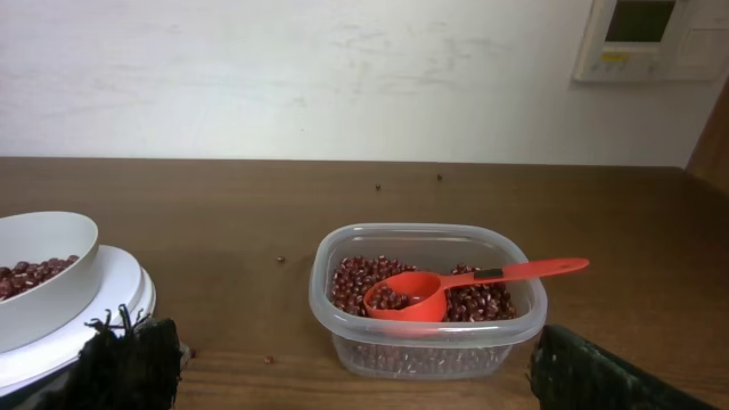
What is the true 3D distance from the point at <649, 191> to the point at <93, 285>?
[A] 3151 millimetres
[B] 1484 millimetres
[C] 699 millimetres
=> C
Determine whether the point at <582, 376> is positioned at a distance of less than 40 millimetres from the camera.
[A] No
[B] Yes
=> A
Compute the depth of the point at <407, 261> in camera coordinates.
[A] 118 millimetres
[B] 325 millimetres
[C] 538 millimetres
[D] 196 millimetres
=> B
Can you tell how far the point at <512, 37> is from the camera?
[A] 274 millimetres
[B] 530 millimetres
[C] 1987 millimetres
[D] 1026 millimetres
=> B
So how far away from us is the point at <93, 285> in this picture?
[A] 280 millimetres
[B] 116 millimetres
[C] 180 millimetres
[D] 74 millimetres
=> A
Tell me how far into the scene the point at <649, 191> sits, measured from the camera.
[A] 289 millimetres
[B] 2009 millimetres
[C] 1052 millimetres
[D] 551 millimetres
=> D
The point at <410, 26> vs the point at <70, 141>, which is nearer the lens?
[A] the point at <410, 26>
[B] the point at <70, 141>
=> A
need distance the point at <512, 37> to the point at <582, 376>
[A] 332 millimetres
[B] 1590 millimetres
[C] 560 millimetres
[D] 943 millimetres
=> C
